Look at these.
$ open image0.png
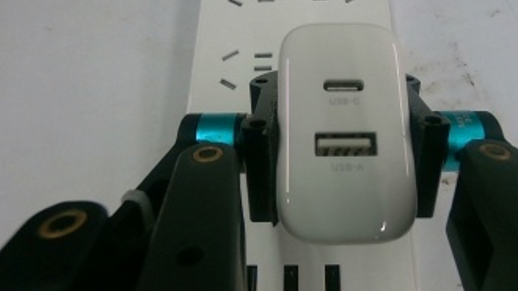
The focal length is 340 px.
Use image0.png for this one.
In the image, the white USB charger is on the right.
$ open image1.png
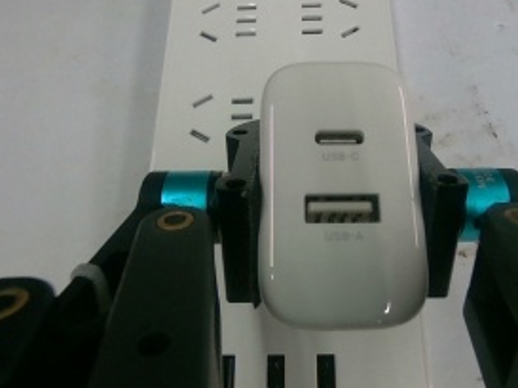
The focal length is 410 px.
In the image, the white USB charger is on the right.
